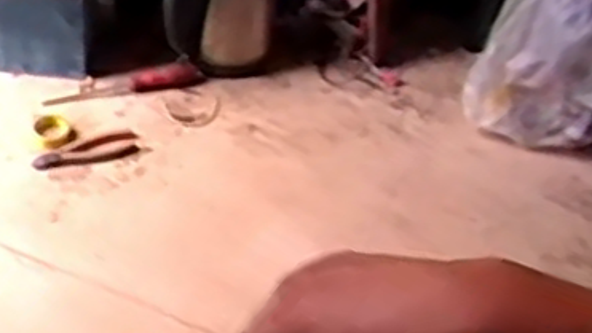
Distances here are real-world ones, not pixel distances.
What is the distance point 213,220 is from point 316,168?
0.642 feet

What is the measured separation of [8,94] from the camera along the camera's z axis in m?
1.539

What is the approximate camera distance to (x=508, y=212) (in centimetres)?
158.5

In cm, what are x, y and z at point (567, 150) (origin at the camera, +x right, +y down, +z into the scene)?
(44.3, -2.6, 172.2)

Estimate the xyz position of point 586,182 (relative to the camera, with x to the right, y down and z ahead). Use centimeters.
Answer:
(46.0, 2.6, 167.0)

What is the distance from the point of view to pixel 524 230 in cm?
156.9

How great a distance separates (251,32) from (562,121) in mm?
526

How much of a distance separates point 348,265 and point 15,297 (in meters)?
0.831

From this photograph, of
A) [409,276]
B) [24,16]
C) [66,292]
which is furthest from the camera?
[24,16]

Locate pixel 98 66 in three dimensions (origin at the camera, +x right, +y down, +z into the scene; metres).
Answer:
(-0.347, -0.177, 1.791)

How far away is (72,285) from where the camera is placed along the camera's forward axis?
50.72 inches

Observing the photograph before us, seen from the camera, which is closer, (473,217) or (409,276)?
(409,276)

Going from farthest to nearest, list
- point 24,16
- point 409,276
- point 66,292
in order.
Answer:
point 24,16 > point 66,292 > point 409,276

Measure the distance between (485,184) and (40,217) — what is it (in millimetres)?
683

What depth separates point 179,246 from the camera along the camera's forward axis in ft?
4.520

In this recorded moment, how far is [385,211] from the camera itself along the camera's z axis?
151.1 cm

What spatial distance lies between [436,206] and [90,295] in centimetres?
54.3

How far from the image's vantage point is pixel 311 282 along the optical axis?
532 mm

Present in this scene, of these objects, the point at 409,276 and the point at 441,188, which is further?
the point at 441,188

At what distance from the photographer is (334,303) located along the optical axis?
0.520 meters

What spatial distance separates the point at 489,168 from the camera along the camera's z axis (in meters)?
1.650

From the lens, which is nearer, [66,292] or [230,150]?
[66,292]

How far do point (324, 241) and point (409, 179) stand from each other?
204 mm
